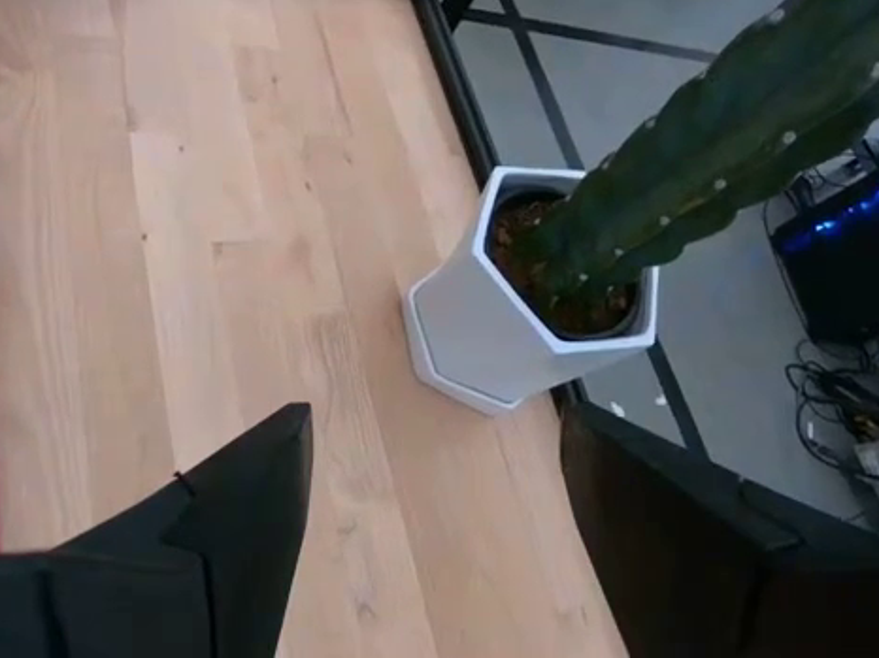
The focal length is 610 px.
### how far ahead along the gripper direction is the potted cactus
roughly 25.8 cm

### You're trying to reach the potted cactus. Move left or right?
right

